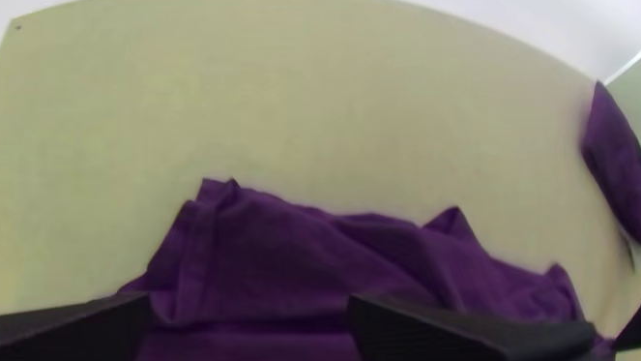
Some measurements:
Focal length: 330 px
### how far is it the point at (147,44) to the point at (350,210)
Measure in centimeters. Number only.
26.3

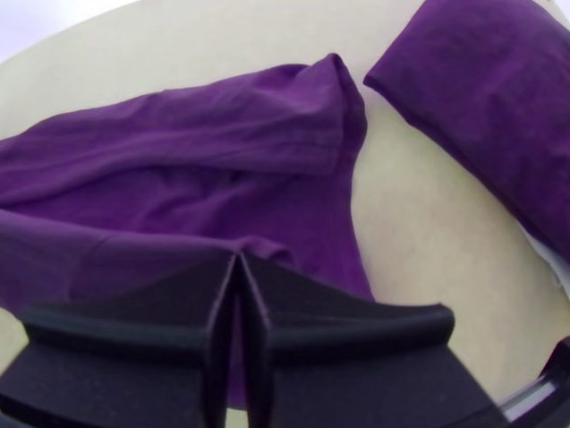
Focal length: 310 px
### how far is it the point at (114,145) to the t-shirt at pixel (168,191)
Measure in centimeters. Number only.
7.1

